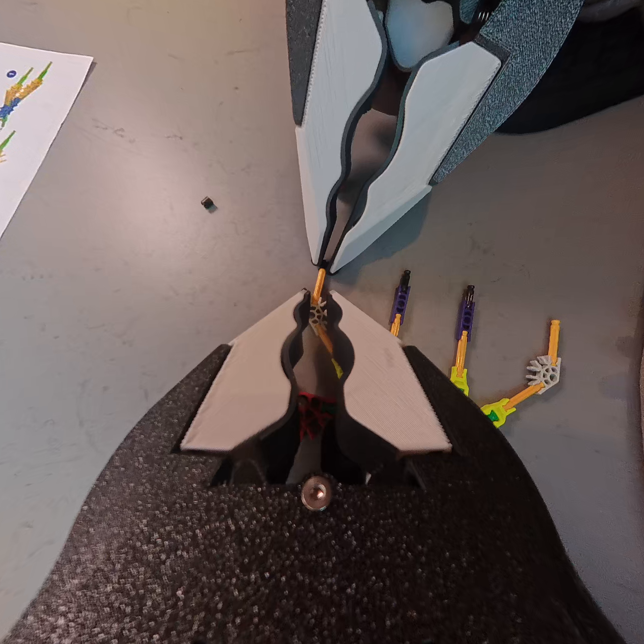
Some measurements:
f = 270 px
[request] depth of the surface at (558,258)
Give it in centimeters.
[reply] Somewhere near 15.9cm.
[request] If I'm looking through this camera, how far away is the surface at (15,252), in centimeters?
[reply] Approximately 16.3cm.
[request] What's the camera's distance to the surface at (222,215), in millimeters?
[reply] The camera is 168mm from the surface at (222,215).
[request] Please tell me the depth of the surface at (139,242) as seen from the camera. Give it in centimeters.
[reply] Around 16.4cm.
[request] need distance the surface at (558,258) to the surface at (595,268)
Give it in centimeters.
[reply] roughly 2.1cm
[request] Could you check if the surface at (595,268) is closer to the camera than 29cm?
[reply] yes
